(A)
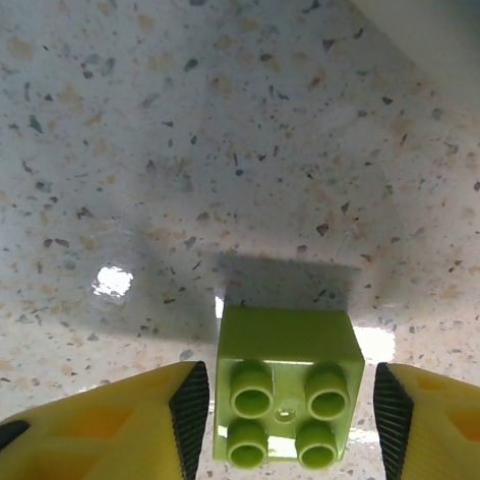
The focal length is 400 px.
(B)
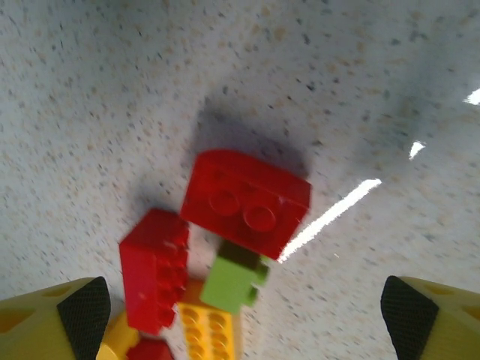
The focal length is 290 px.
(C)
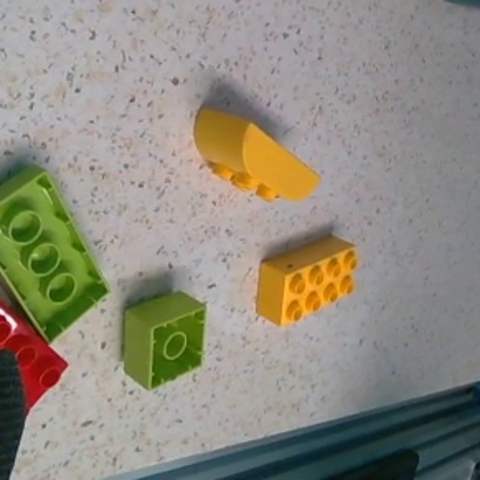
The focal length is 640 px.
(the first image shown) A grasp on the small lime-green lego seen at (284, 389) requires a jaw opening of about 3 cm.
